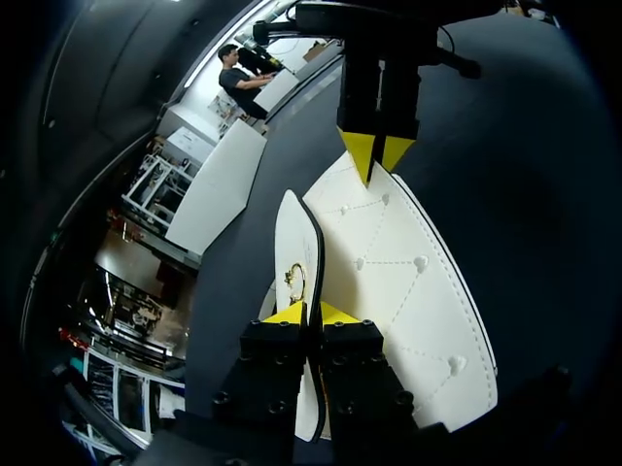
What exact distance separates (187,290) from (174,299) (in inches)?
13.87

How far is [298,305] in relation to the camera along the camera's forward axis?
4.24 inches

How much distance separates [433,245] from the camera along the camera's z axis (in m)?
0.085

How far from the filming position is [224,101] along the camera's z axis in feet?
13.776

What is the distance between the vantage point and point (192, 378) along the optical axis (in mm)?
313

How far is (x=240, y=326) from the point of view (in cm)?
27.1

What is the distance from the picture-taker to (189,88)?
3637 millimetres

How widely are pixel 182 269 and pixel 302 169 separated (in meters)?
3.504

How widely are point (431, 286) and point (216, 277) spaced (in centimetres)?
45.6

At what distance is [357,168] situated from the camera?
135 millimetres

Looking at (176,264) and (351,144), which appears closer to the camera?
(351,144)

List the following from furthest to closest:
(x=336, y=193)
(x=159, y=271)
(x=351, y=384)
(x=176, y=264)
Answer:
(x=159, y=271)
(x=176, y=264)
(x=336, y=193)
(x=351, y=384)

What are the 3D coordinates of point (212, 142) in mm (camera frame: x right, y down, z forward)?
(-2519, -2289, 4490)

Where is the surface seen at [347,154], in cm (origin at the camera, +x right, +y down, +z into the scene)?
(3.2, -6.8, 17.2)

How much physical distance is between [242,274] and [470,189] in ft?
1.141

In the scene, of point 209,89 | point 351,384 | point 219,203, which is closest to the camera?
point 351,384

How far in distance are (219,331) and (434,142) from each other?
0.428m

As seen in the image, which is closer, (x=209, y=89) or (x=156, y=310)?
(x=156, y=310)

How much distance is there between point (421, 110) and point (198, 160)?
482.7cm

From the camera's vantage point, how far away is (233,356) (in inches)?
9.75

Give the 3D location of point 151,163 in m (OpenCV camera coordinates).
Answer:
(-3.332, -1.420, 3.167)

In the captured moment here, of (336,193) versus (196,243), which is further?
(196,243)

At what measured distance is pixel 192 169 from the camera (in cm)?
389.9
